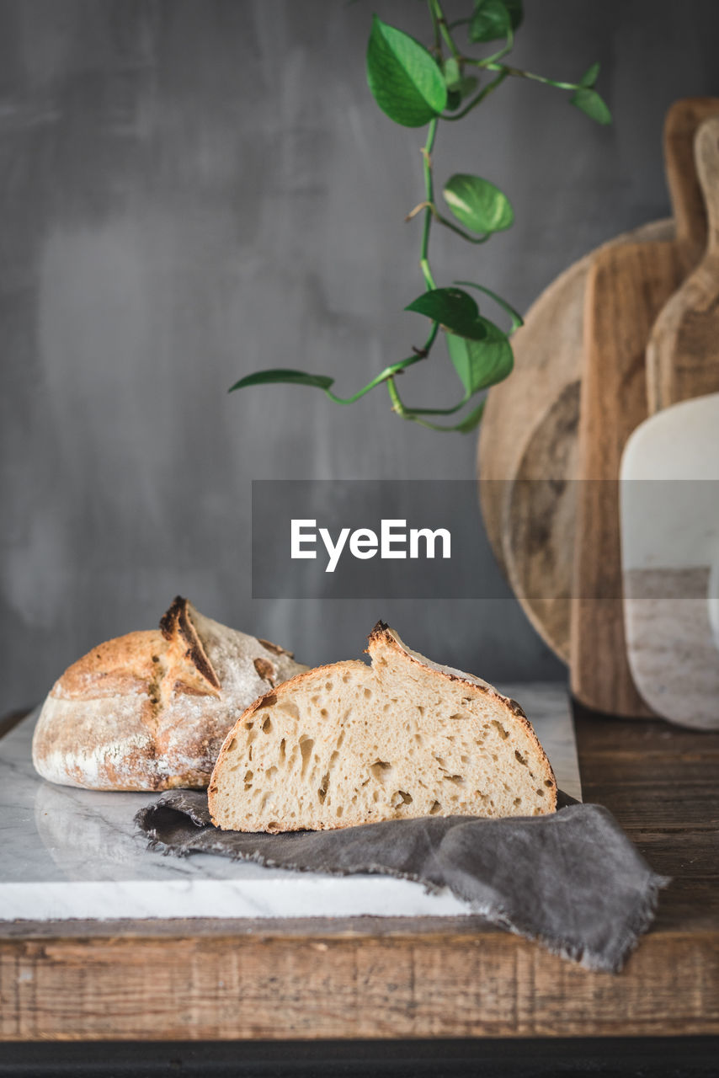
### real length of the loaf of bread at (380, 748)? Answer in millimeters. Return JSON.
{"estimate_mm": 201}

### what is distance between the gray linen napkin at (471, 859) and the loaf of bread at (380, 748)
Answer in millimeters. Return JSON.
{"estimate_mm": 114}

